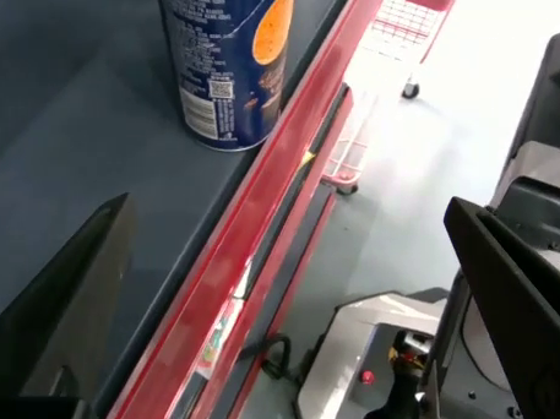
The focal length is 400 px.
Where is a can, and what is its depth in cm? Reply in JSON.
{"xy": [227, 32], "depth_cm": 18.1}
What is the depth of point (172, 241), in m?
0.23
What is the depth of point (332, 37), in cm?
31.1
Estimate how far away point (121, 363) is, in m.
0.21
